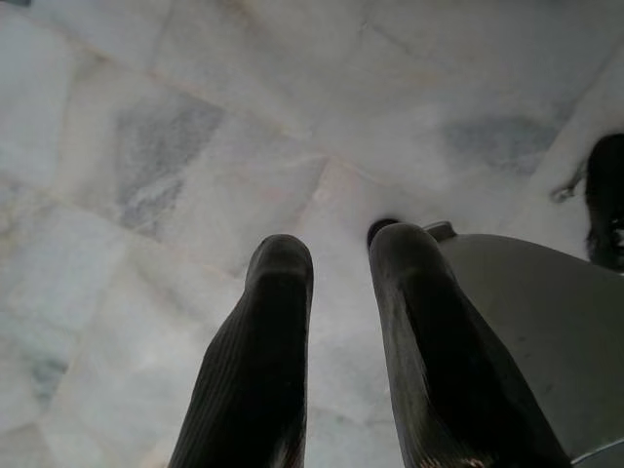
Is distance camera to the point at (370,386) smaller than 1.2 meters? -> Yes.
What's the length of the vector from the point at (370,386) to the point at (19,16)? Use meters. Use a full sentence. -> The actual distance between the point at (370,386) and the point at (19,16) is close to 0.825 meters.
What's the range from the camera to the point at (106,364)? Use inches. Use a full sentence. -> Along the camera's viewing axis, the point at (106,364) is 28.5 inches out.
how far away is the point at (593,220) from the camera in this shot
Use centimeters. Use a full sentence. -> Measured from the camera, the point at (593,220) is 57.8 centimeters away.
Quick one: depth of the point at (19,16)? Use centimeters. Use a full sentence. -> The distance between the lens and the point at (19,16) is 62.6 centimeters.
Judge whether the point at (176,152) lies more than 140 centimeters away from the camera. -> No.
